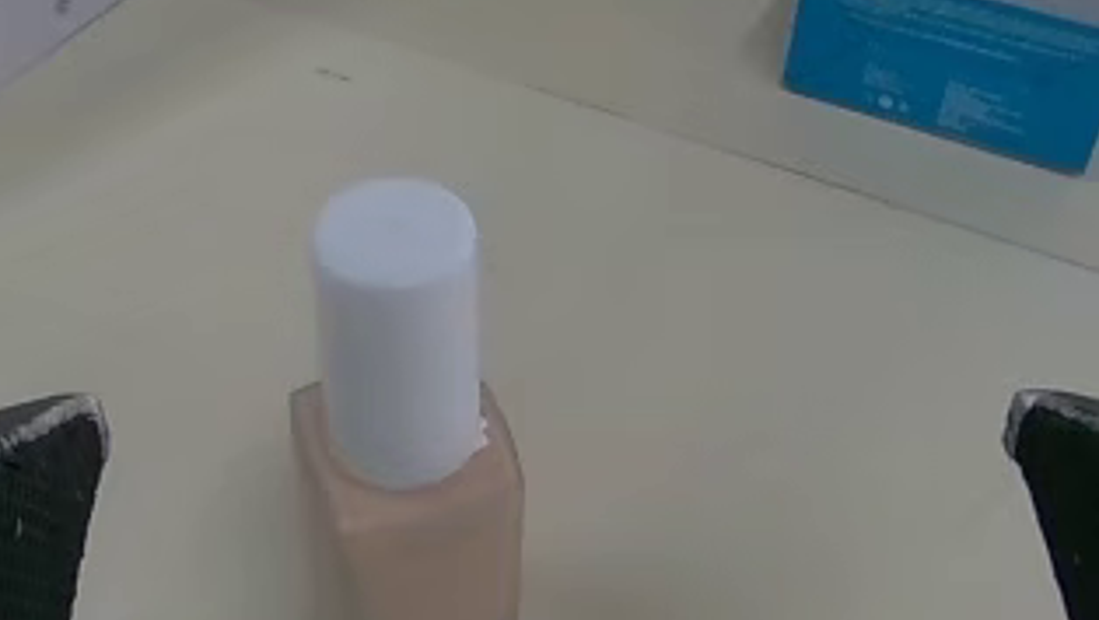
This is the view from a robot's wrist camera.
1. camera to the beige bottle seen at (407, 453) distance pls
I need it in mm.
207 mm
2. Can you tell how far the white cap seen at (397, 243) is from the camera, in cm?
18.9 cm
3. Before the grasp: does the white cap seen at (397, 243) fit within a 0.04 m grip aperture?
yep
